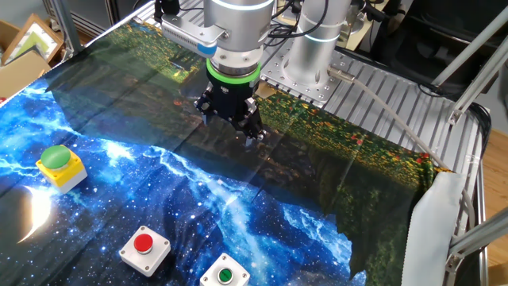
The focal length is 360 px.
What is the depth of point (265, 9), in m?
0.494
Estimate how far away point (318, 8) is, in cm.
95.0
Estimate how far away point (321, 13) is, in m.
0.957
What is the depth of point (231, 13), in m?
0.478
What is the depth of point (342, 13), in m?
0.965
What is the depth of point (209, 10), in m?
0.494
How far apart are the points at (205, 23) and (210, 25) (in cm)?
2.4
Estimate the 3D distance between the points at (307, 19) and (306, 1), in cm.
4.5
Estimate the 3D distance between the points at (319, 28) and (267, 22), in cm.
52.0
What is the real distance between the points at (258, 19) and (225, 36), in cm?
5.1
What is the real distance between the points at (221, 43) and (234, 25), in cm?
3.9
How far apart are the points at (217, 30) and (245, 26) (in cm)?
4.2
